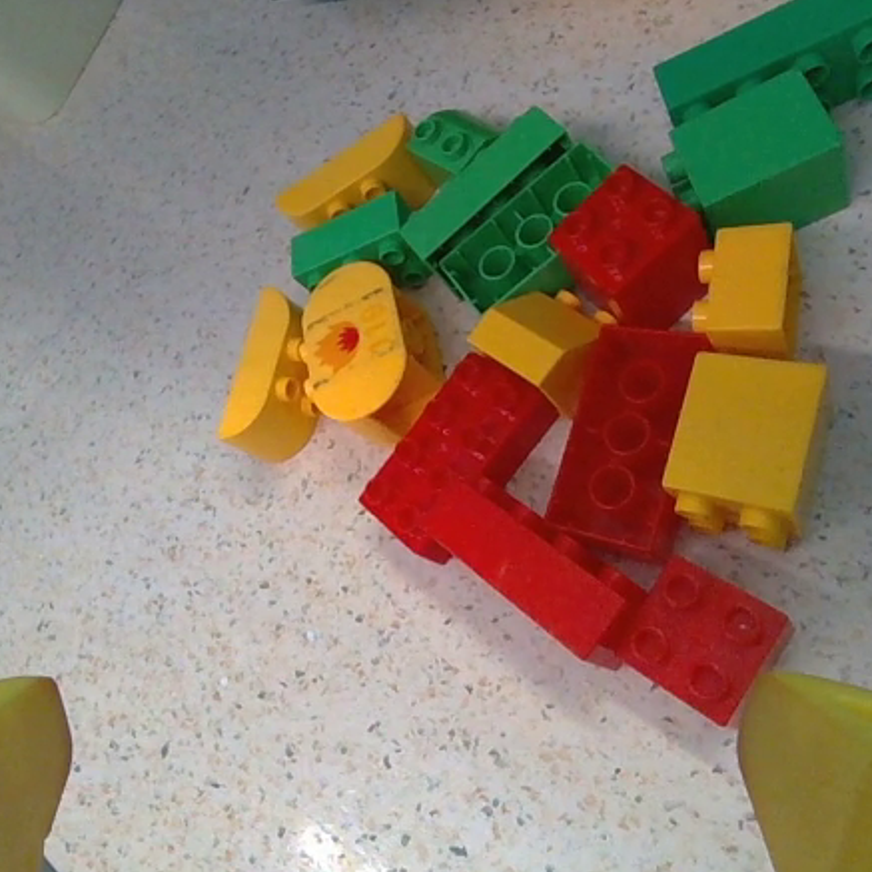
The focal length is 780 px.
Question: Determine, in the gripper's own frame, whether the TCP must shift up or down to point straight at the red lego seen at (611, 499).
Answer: down

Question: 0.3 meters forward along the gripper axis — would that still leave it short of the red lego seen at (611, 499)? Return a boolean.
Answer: false

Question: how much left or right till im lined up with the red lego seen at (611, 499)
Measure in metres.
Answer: 0.060 right

